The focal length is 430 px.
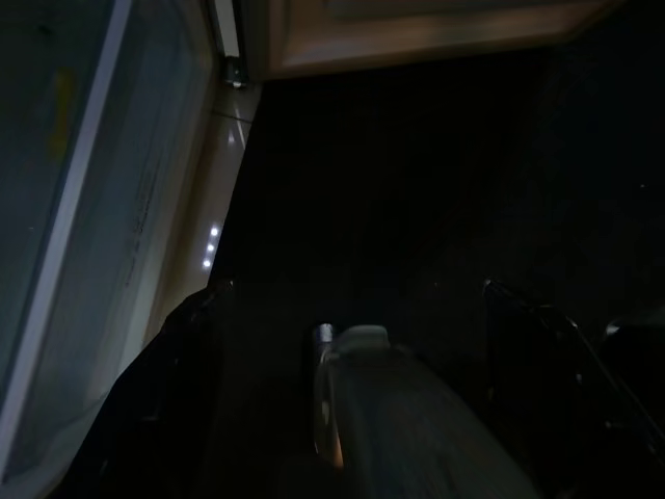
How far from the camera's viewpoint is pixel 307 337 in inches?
24.87

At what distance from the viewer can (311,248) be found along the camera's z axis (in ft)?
2.121

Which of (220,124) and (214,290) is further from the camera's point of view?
(220,124)

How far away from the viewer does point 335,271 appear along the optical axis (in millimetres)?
646

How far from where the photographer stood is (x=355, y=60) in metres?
0.637

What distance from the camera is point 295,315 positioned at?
0.635m

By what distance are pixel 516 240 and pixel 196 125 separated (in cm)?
51.4

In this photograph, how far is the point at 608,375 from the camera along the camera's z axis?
65 millimetres

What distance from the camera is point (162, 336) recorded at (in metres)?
0.078

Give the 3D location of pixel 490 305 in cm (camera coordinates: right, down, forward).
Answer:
(3.2, 1.2, 8.6)

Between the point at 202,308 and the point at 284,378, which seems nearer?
the point at 202,308

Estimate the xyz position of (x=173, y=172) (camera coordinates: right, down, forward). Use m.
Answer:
(-0.223, -0.105, 0.579)

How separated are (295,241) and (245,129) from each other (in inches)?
7.55

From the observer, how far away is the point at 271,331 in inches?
24.77

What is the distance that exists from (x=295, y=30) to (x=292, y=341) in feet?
1.407

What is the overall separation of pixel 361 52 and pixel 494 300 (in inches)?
23.97

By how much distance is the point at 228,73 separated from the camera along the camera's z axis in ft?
2.074

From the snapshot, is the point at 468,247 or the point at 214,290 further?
the point at 468,247

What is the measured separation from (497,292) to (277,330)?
566mm

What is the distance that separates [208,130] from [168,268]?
21.8 cm

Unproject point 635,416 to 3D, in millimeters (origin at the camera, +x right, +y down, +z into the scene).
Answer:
(45, 25, 63)
